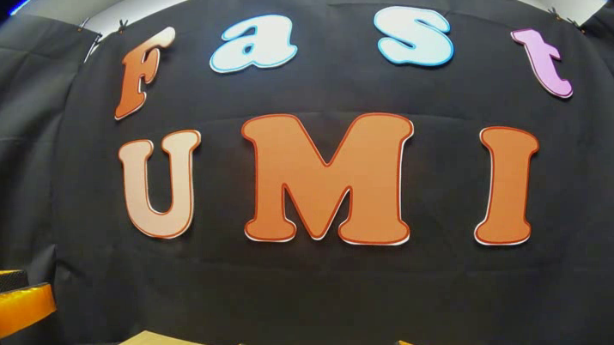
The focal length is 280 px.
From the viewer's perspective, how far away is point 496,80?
0.549 m

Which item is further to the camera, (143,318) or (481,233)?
(143,318)

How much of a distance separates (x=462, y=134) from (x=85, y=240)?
1.189m

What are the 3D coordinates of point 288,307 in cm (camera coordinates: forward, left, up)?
(59.1, 4.9, -37.0)

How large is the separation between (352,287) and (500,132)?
1.821ft

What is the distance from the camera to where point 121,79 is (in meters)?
0.714

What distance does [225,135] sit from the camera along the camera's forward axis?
2.090 feet

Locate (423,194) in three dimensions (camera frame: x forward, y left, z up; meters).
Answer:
(0.560, -0.254, -0.046)

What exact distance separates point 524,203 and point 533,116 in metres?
0.268

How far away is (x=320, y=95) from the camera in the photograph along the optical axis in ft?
1.998

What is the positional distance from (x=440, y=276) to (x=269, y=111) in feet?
1.936

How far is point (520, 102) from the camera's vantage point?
0.534 metres

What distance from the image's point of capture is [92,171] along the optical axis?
0.710 metres

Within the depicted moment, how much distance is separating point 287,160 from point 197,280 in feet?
1.383

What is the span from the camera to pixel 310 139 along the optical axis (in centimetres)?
60.2

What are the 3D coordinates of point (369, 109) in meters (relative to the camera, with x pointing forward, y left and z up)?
(0.590, -0.136, 0.164)

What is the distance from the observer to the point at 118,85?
71.3 centimetres

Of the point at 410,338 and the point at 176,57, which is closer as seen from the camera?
the point at 410,338

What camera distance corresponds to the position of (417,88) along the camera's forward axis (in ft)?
1.902

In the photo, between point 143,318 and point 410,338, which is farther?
point 143,318

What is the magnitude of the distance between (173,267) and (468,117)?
0.862m
